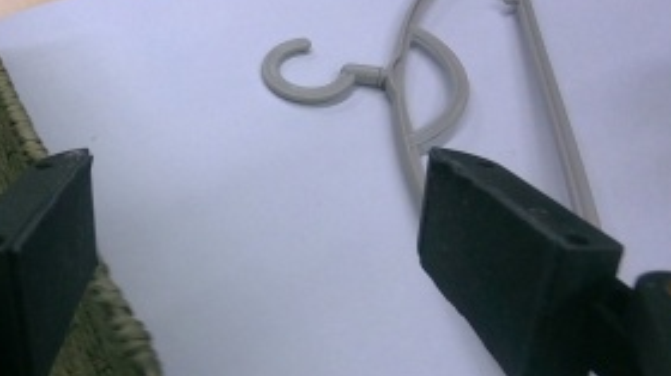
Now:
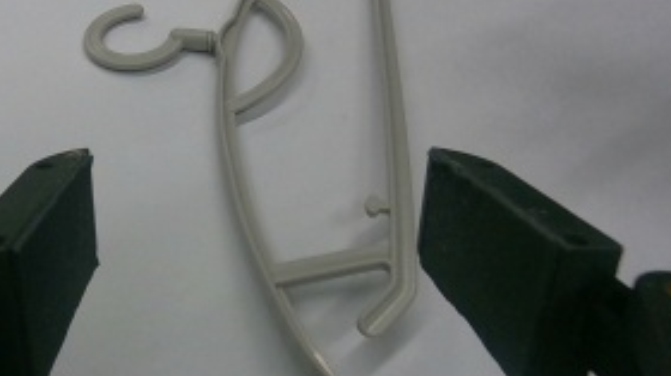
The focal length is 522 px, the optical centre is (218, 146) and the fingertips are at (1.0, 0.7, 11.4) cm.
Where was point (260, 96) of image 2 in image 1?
[438, 132]
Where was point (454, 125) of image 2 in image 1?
[621, 163]
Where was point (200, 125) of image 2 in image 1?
[384, 157]
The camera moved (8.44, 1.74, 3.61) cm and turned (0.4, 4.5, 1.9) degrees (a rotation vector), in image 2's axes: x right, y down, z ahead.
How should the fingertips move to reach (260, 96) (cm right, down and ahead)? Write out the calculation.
In image 1: (438, 132)
Lens distortion: small
With the camera's turn undone = (438, 132) rotated by (-0.4, -4.5, -1.9) degrees = (391, 130)
Parallax in x = 391 - 260 = 131 px
Pixels from centre = 391 - 218 = 173 px
Depth = (focal length × move right - pixels from centre × move ahead) / parallax = (522 × 8.44 - 173 × 3.61) / 131 = (4405.68 - 624.53) / 131 = 3781.15 / 131 = 28.9 cm
Right of the camera = (x - centre x) × depth / focal length = (260 - 218) × 28.9 / 522 = 2.3 cm
Down from the camera = (y - centre y) × depth / focal length = (96 - 146) × 28.9 / 522 = -2.8 cm
Offset = (right, down, depth) - fingertips = (2.3, -2.8, 28.9) - (1.0, 0.7, 11.4) = (1.3, -3.5, 17.5) cm
Is that point where the fingertips would close? no
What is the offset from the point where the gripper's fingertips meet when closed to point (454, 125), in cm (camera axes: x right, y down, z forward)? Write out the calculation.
In image 1: (621, 163)
Lens distortion: small
With the camera's turn undone = (621, 163) rotated by (-0.4, -4.5, -1.9) degrees = (560, 154)
Parallax in x = 560 - 454 = 106 px
Pixels from centre = 560 - 218 = 342 px
Depth = (focal length × move right - pixels from centre × move ahead) / parallax = (522 × 8.44 - 342 × 3.61) / 106 = (4405.68 - 1234.62) / 106 = 3171.06 / 106 = 29.9 cm
Right of the camera = (x - centre x) × depth / focal length = (454 - 218) × 29.9 / 522 = 13.5 cm
Down from the camera = (y - centre y) × depth / focal length = (125 - 146) × 29.9 / 522 = -1.2 cm
Offset = (right, down, depth) - fingertips = (13.5, -1.2, 29.9) - (1.0, 0.7, 11.4) = (12.5, -1.9, 18.5) cm
Is that point where the fingertips would close? no
